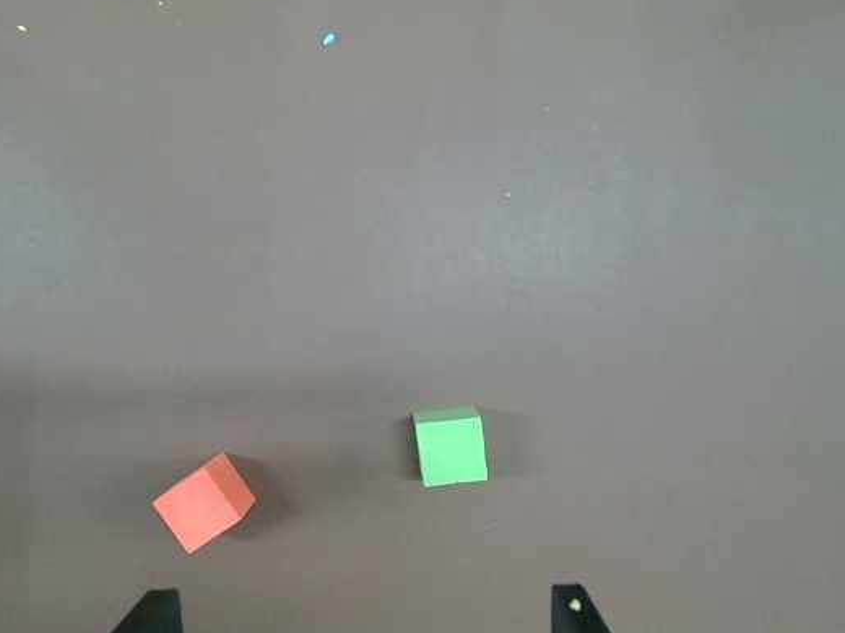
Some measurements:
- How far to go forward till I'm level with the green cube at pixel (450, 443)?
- 0.40 m
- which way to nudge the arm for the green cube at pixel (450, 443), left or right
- right
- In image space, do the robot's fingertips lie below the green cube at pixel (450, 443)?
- yes
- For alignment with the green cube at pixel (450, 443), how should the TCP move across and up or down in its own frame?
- right by 0.05 m; down by 0.06 m
